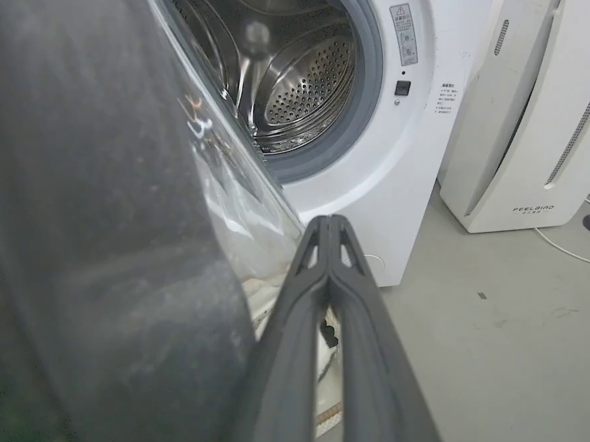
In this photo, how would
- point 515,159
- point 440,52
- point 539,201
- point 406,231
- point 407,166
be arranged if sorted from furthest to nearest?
point 539,201
point 515,159
point 406,231
point 407,166
point 440,52

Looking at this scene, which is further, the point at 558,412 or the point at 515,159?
the point at 515,159

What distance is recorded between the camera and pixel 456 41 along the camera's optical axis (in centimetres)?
41.5

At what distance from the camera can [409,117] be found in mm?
501

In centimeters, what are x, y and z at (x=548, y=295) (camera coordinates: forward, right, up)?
(76.3, 64.8, -19.4)

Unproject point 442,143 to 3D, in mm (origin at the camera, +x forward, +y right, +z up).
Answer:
(518, 246, 130)

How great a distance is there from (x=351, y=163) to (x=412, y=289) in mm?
403

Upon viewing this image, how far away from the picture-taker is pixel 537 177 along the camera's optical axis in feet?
2.606

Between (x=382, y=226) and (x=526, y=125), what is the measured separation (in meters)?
0.442

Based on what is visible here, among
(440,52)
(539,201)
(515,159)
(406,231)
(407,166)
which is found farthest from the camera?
(539,201)

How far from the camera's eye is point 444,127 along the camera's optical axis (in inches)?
19.63

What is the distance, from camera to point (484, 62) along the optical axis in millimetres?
784

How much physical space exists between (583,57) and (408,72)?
475 millimetres

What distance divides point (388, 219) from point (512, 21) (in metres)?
0.561

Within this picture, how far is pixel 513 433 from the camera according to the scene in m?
0.530

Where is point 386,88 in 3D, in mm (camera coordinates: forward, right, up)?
(471, 136, 201)

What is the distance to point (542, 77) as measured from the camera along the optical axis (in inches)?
24.46

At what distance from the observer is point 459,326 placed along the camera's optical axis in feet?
2.299

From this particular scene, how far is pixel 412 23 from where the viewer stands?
41.4 cm

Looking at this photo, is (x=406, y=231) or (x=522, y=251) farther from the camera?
(x=522, y=251)

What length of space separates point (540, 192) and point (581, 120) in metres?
0.218

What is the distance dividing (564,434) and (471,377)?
177mm

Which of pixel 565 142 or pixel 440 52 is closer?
pixel 440 52
